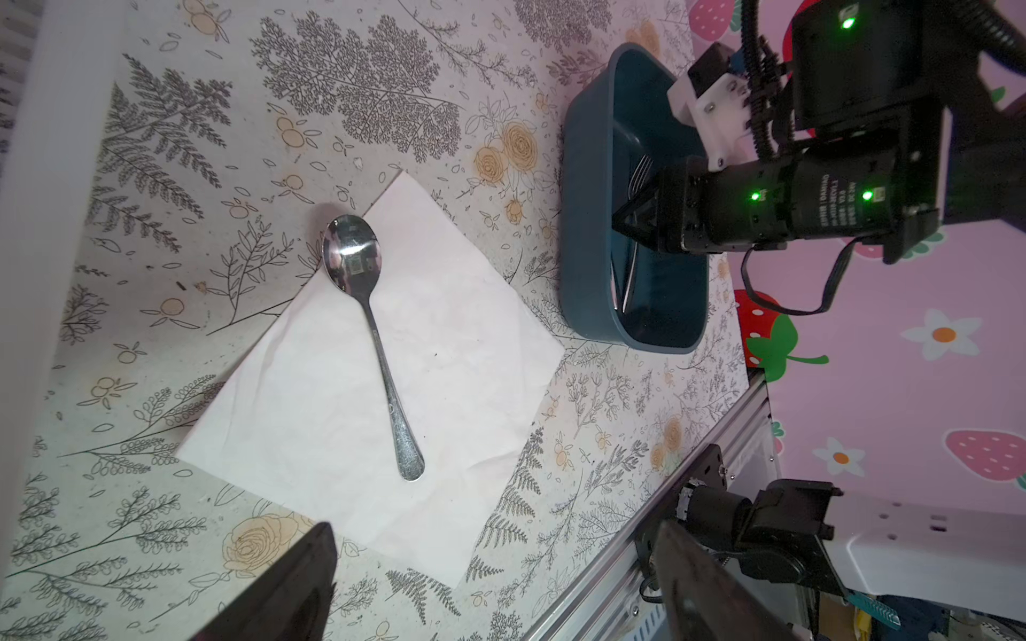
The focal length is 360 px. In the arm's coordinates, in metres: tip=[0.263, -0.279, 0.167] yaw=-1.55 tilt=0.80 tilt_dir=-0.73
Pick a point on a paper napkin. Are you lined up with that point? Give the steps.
Paper napkin: pixel (455, 343)
Spot straight below the gripper: (347, 446)
Offset right in the picture ~ 0.073 m
Offset up in the picture ~ 0.061 m
Picture right, in the arm's axes = (cos(yaw), sin(yaw)) = (cos(-1.55), sin(-1.55)) = (0.021, -1.000)
Picture up, in the arm's axes = (-sin(yaw), cos(yaw)) = (1.000, 0.021)
Move = offset right * picture right + offset up * picture up = 0.073 * (0.021, -1.000) + 0.061 * (1.000, 0.021) = (0.063, -0.072) m
Target = tip + move = (0.263, -0.279) + (0.063, -0.072) = (0.326, -0.351) m
Distance to move = sqrt(0.063**2 + (-0.072)**2) = 0.096 m
Lined up (within 0.02 m)? 0.096 >= 0.02, so no
